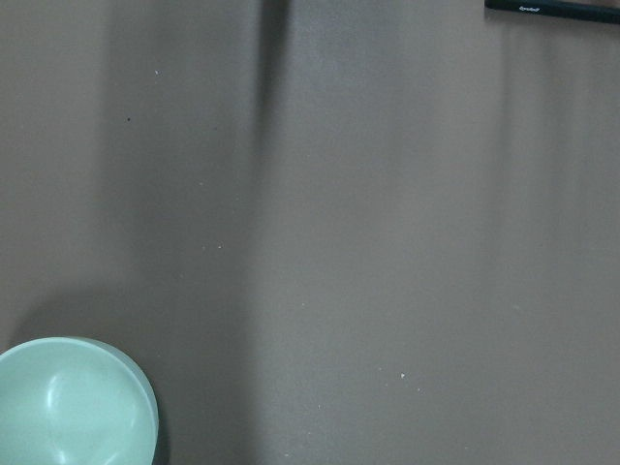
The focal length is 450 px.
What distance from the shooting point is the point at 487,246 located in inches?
14.66

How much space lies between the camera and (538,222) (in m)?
0.373

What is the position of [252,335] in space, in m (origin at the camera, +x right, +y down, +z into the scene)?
(-0.048, 0.086, 0.368)

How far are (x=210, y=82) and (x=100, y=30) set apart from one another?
9.8cm

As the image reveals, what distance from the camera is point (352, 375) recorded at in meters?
0.370

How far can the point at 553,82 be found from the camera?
372 millimetres

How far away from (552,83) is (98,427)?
466 mm

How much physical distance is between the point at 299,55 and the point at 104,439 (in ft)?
1.140

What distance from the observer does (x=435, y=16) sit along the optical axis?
369 millimetres

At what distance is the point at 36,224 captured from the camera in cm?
36.2

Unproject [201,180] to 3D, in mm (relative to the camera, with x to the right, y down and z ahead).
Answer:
(-90, -41, 365)

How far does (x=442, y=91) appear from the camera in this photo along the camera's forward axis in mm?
370

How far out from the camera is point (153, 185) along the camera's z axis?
14.34 inches

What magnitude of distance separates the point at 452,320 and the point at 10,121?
1.298 ft

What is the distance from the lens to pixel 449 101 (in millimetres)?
370

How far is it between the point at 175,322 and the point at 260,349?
0.237ft

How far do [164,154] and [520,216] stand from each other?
29.8 centimetres

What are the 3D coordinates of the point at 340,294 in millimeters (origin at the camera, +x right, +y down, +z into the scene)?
(24, 52, 369)

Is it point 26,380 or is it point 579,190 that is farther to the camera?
point 579,190
